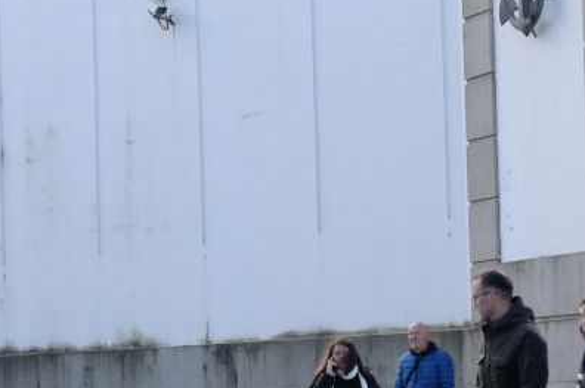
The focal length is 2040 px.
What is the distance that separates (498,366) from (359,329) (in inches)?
484

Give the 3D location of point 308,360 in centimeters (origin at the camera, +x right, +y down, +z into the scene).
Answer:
(18, 191, 2329)

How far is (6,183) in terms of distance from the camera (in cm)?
2772

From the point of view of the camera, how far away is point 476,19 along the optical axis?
842 inches

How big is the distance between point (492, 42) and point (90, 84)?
699cm

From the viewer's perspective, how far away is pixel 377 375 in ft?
74.0

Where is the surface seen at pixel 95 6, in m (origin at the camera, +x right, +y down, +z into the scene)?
(-2.55, -2.43, 26.43)

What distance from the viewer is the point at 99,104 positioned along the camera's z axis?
26.3 meters

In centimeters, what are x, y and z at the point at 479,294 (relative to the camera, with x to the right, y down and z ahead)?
(97, 52, 1068)

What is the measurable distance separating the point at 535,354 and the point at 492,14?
11.1 meters

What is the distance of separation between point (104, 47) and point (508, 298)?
1607 centimetres

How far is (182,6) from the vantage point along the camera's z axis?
25144 millimetres

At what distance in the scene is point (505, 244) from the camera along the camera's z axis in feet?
68.8

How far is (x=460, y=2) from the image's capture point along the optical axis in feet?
71.6

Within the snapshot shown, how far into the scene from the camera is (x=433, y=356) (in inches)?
738

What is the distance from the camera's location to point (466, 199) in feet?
71.1

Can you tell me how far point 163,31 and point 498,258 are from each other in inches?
249
